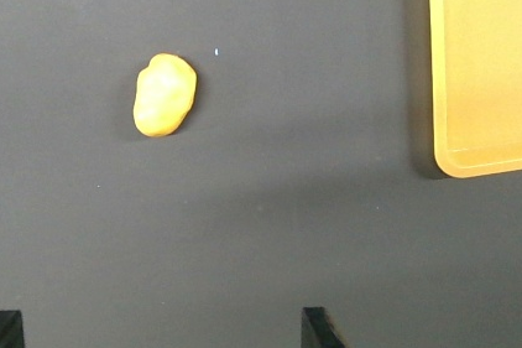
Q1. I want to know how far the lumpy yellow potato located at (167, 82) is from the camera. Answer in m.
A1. 0.520 m

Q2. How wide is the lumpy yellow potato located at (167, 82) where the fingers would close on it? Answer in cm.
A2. 6.3 cm

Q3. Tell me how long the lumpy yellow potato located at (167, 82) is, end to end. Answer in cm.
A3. 8.9 cm

